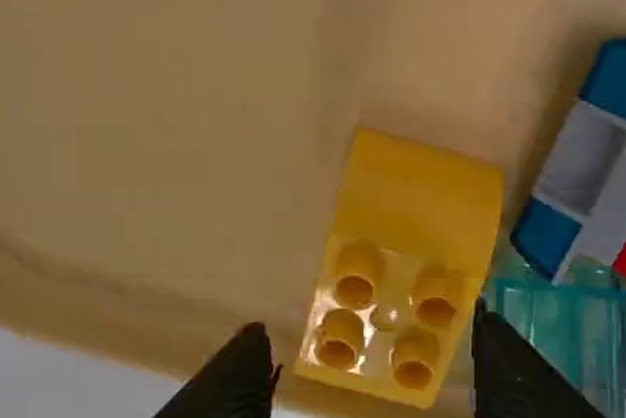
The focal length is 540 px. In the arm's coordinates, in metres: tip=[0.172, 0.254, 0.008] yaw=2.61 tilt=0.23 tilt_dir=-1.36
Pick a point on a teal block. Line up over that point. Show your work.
Teal block: pixel (579, 346)
Spot straight below the gripper: (384, 299)
Error right in the picture ≈ 0.040 m
Error up in the picture ≈ -0.013 m
Picture right, in the arm's axes = (cos(yaw), sin(yaw)) = (cos(2.61), sin(2.61)) = (-0.862, 0.507)
Picture up, in the arm's axes = (-sin(yaw), cos(yaw)) = (-0.507, -0.862)
Move = error right * picture right + error up * picture up = 0.040 * (-0.862, 0.507) + (-0.013) * (-0.507, -0.862) = (-0.028, 0.031) m
Goal = tip + move = (0.172, 0.254) + (-0.028, 0.031) = (0.144, 0.285) m
Length of the move = sqrt((-0.028)^2 + 0.031^2) = 0.042 m
Lined up to begin with (within 0.02 m)? 0.042 >= 0.02, so no
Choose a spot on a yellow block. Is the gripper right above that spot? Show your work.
Yellow block: pixel (404, 265)
Spot straight below the gripper: (384, 299)
Error right in the picture ≈ 0.003 m
Error up in the picture ≈ 0.008 m
Picture right, in the arm's axes = (cos(yaw), sin(yaw)) = (cos(2.61), sin(2.61)) = (-0.862, 0.507)
Picture up, in the arm's axes = (-sin(yaw), cos(yaw)) = (-0.507, -0.862)
Move = error right * picture right + error up * picture up = 0.003 * (-0.862, 0.507) + 0.008 * (-0.507, -0.862) = (-0.007, -0.005) m
Goal = tip + move = (0.172, 0.254) + (-0.007, -0.005) = (0.165, 0.249) m
Length of the move = sqrt((-0.007)^2 + (-0.005)^2) = 0.009 m
Lined up (within 0.02 m)? 0.009 < 0.02, so yes
